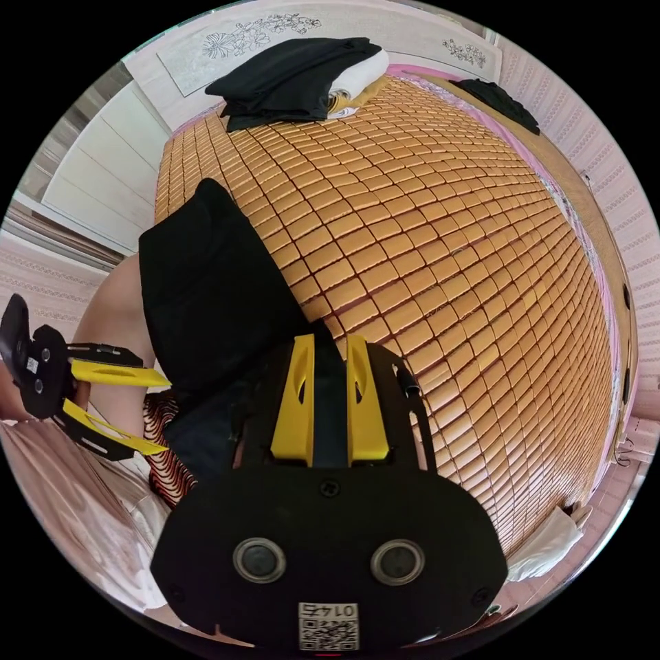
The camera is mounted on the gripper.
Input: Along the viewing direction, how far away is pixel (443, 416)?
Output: Estimated at 18.4 centimeters.
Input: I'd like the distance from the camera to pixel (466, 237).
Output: About 19.8 centimeters.
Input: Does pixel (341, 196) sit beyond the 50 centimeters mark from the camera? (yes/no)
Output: No
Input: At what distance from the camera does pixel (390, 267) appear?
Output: Looks like 19.6 centimeters.
